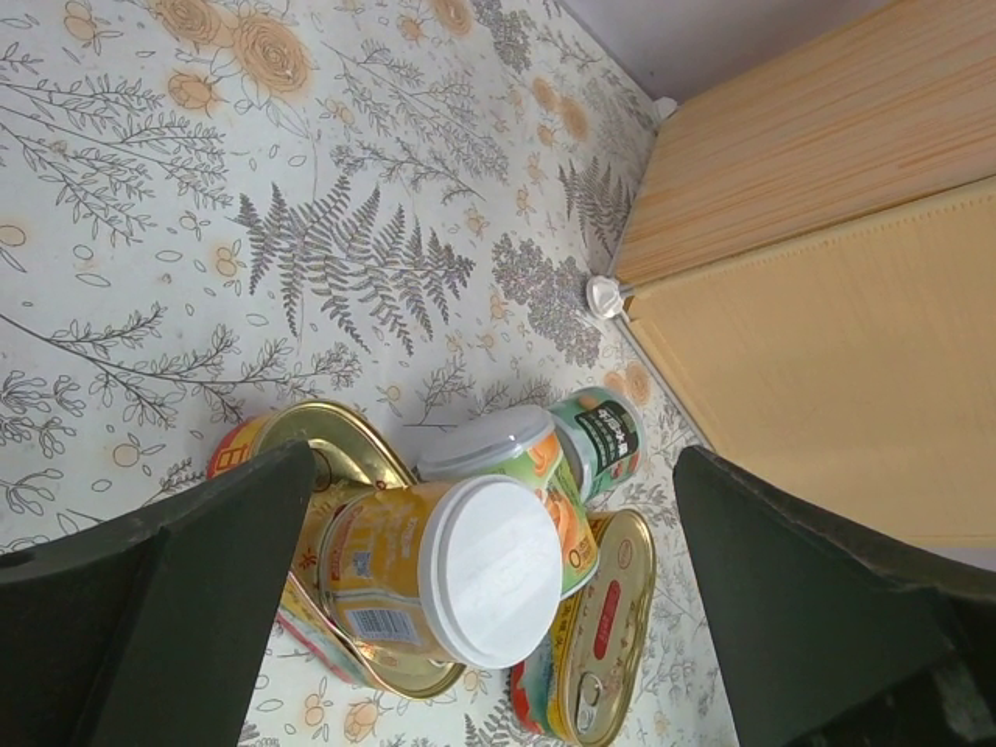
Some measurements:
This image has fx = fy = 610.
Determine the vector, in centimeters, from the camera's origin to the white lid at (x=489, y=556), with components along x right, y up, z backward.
[-0.4, -6.0, -20.6]
